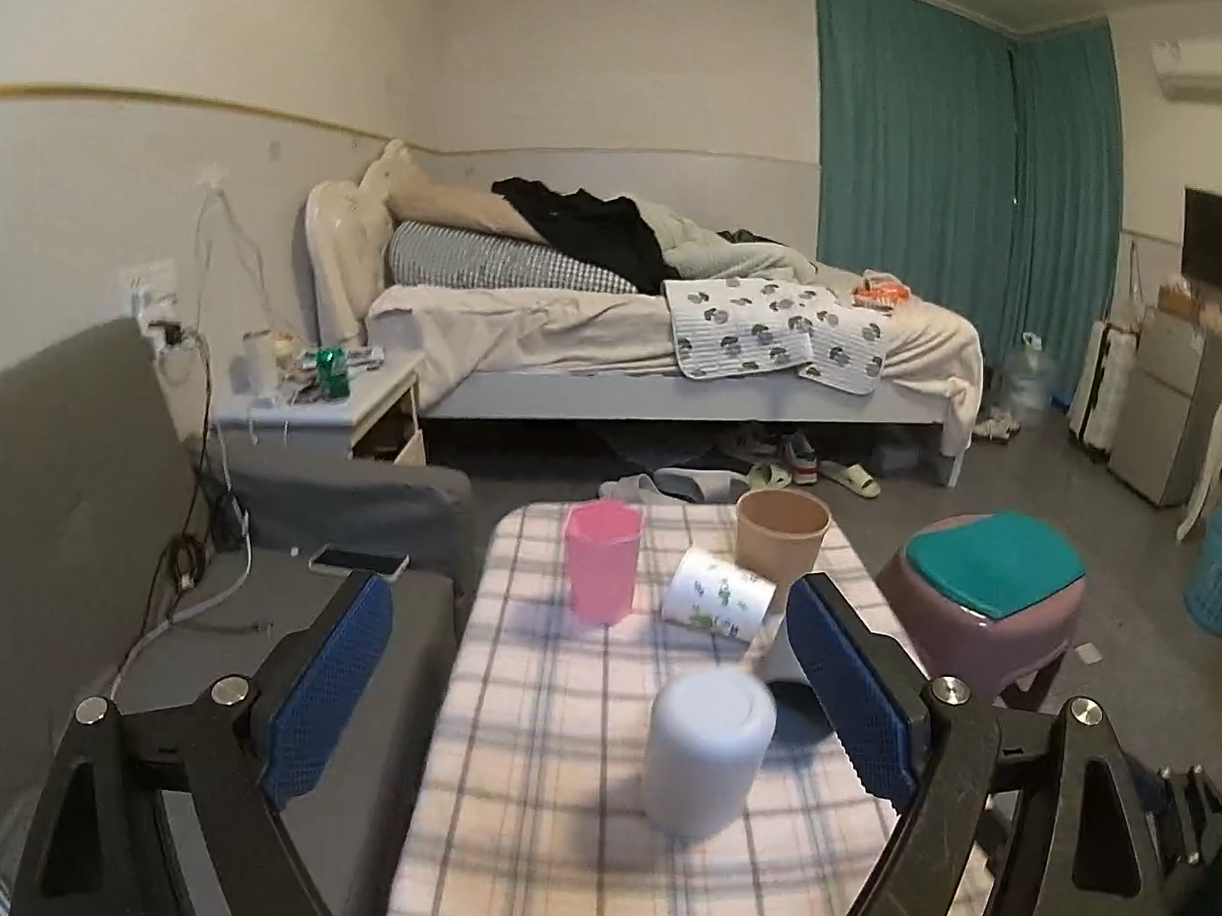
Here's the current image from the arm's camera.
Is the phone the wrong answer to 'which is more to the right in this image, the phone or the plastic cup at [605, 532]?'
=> yes
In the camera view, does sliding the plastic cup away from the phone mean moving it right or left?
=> right
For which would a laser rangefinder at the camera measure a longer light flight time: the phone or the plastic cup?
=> the phone
